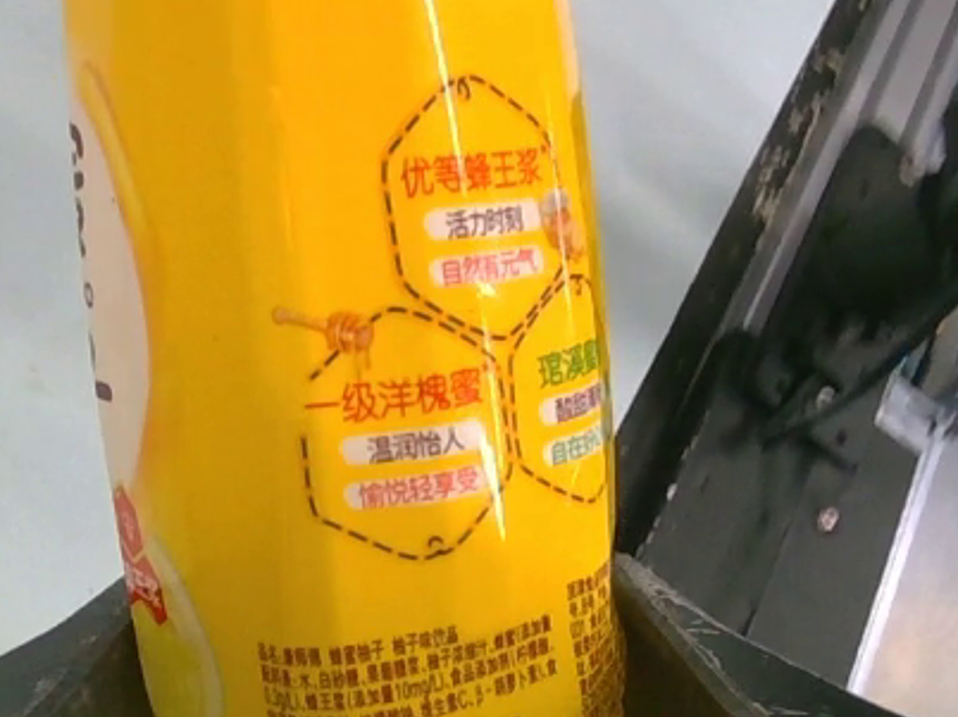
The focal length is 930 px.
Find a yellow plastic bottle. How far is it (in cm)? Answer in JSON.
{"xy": [339, 222], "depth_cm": 8.6}
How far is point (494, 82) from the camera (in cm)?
9.0
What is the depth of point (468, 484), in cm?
9.1
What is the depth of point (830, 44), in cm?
53.7
